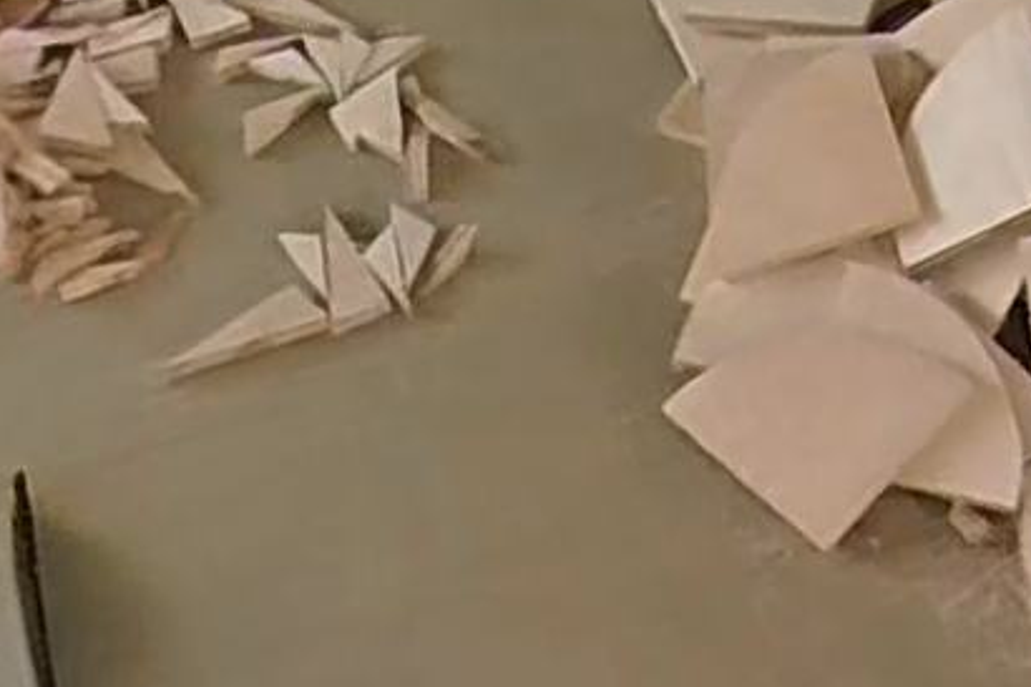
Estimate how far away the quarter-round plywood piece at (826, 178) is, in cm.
77.5
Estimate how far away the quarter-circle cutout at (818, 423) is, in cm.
72.4
